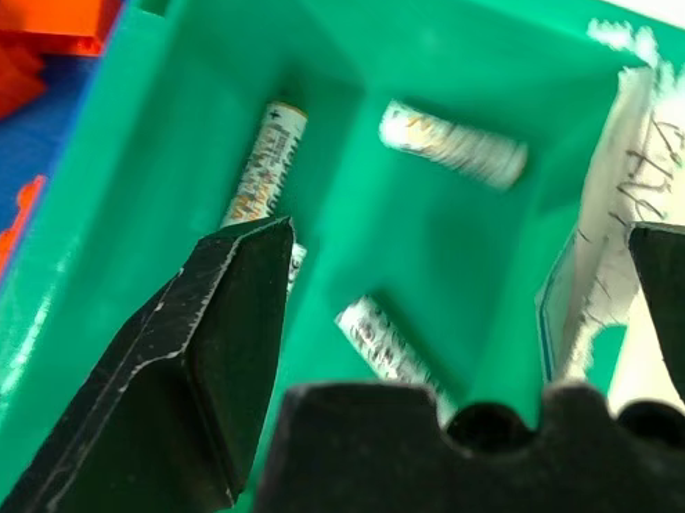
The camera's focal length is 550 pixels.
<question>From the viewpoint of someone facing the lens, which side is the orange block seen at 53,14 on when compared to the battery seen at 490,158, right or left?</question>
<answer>right</answer>
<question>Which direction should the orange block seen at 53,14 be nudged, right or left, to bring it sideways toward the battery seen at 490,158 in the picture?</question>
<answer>right</answer>
